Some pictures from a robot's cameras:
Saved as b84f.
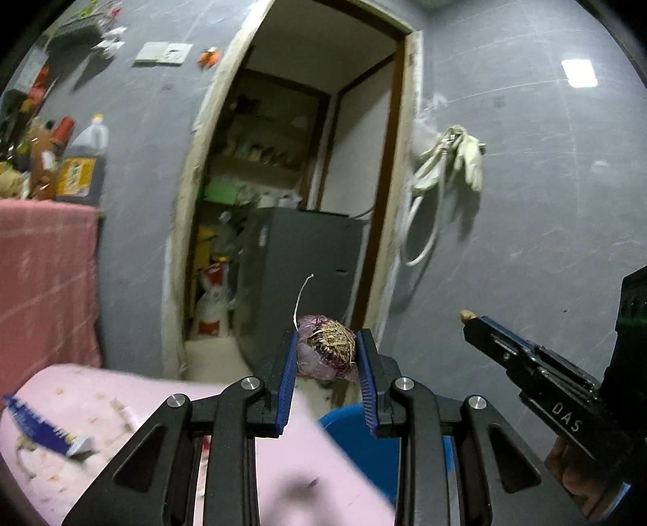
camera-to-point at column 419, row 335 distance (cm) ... 86
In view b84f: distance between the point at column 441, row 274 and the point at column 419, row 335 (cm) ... 25
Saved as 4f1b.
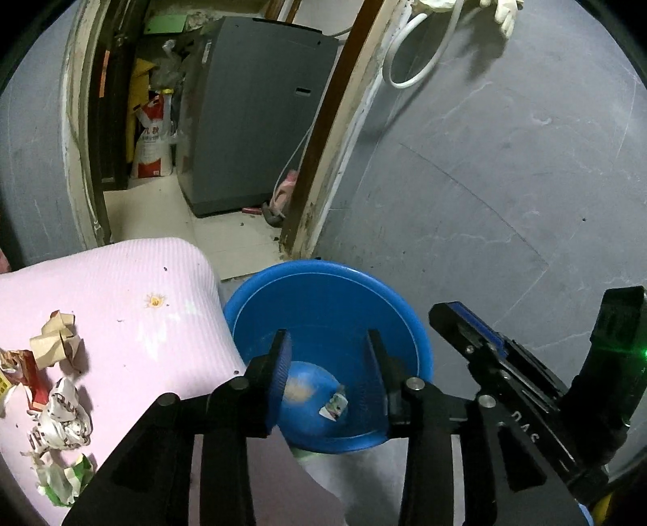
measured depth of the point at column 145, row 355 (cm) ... 12
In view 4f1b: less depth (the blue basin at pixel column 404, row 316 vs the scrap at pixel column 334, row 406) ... blue basin
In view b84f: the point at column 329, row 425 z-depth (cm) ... 43
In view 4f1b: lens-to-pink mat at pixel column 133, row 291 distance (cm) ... 15
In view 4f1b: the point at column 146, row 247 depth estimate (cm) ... 18
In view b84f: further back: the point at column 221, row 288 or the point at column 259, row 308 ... point at column 221, row 288
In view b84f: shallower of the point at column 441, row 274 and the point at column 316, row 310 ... point at column 441, row 274
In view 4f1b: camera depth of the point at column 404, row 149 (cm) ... 63
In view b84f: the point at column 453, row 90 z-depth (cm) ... 74
